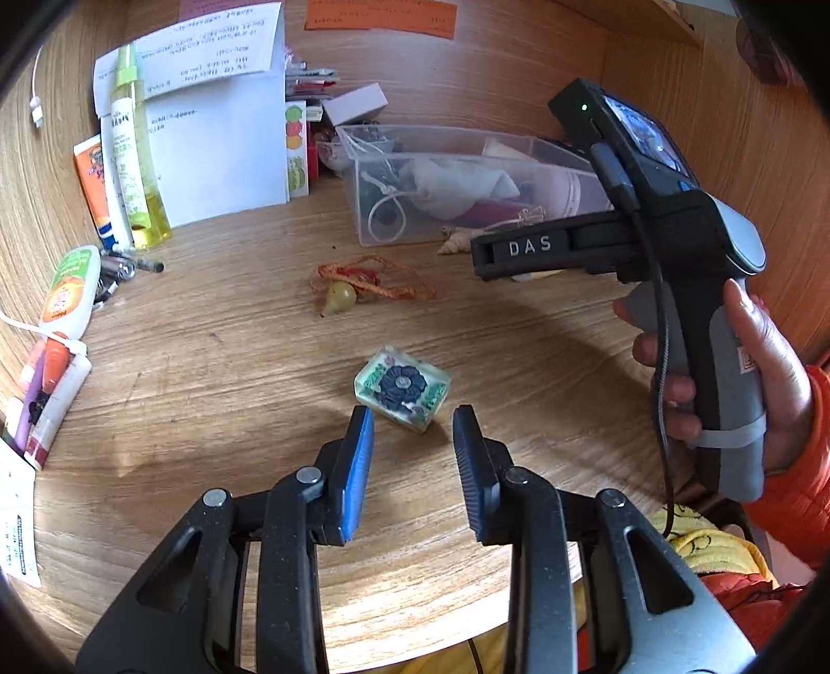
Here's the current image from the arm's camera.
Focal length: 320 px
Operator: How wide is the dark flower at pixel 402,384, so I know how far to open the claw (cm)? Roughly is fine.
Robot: 2
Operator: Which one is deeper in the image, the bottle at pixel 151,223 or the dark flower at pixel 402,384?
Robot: bottle
